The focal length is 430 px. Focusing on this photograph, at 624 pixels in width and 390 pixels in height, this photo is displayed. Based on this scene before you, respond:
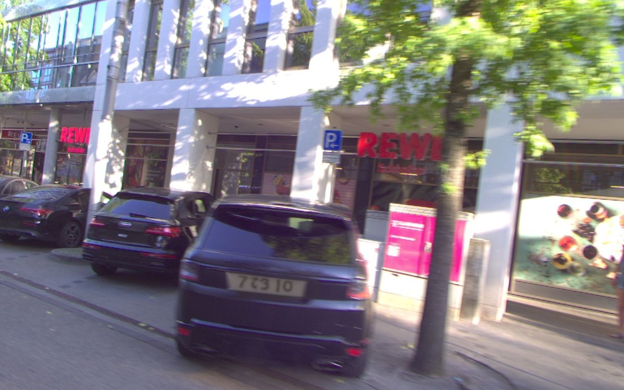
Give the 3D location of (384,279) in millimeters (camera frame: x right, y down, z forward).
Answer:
(1340, 1501, 7949)

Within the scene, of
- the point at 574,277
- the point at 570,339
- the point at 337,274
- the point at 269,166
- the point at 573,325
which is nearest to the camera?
the point at 337,274

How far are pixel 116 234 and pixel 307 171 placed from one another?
4.41m

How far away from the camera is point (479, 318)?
755 cm

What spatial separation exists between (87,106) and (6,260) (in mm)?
8045

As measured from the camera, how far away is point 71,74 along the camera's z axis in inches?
582

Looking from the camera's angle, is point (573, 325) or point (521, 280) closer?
point (573, 325)

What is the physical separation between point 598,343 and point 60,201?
35.5 feet

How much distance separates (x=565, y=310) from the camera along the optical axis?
9.97m

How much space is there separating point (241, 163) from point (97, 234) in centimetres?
1303

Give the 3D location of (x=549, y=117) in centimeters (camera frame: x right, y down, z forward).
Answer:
(237, -74, 446)

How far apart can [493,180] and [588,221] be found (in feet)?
13.4

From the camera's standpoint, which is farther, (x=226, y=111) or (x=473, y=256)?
(x=226, y=111)

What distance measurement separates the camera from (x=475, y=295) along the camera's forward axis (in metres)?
7.32

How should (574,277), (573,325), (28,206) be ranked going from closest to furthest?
(573,325) → (28,206) → (574,277)

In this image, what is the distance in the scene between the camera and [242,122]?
1312 centimetres

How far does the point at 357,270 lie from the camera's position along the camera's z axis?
366cm

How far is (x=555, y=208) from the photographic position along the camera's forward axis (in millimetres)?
10686

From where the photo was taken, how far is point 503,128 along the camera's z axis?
792cm

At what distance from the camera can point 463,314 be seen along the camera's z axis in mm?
7368

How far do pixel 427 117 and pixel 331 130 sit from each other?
4.08 metres

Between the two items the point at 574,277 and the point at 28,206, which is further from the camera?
the point at 574,277

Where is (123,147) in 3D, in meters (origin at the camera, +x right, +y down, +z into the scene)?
(-6.48, -1.55, 14.32)
